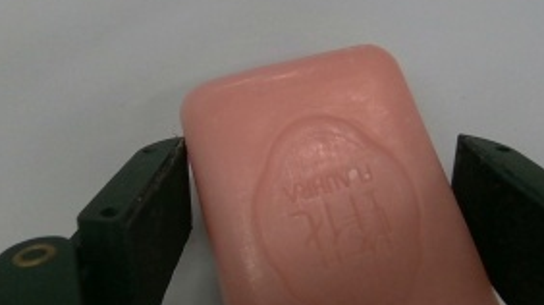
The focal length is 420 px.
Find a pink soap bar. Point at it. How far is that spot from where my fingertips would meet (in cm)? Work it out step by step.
Where the fingertips would meet: at (313, 169), depth ~ 11.4 cm
Pink soap bar: at (355, 288), depth ~ 8.1 cm
Forward = object depth - fingertip depth = 8.1 - 11.4 = -3.3 cm
Right of the fingertips ~ 0.5 cm
Down from the fingertips ~ 2.1 cm
Total distance = sqrt(forward**2 + right**2 + down**2) = sqrt((-3.3)**2 + 0.5**2 + 2.1**2) = 3.9 cm
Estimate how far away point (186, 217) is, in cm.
9.1
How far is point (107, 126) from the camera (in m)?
0.119
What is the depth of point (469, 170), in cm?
8.6
